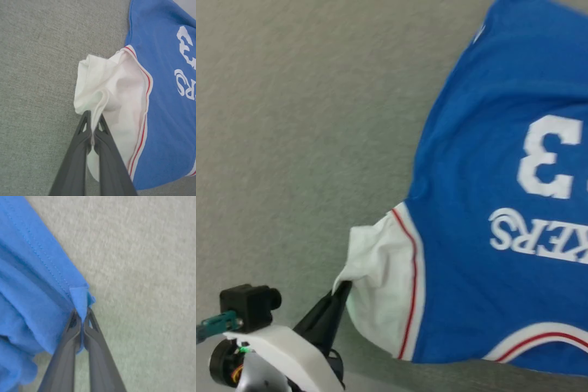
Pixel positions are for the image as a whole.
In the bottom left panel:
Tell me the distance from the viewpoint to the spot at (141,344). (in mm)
120 millimeters.
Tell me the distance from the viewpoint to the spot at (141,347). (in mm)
120 millimeters.
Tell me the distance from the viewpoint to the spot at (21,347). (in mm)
83 millimeters.
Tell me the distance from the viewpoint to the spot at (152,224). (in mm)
121 millimeters.
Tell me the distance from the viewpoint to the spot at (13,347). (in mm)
80 millimeters.
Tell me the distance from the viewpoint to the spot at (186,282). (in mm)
131 millimeters.
